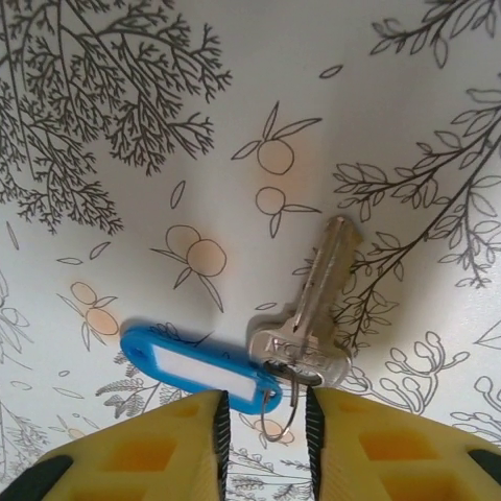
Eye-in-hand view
Once the picture is given a quarter turn to the right, is the key at (297, 349) positioned higher or lower than the blue tag at (184, 365)?

Lower.

If the blue tag at (184, 365) drifted to the right in the image, would it gain clearance from the key at (297, 349)?

No.

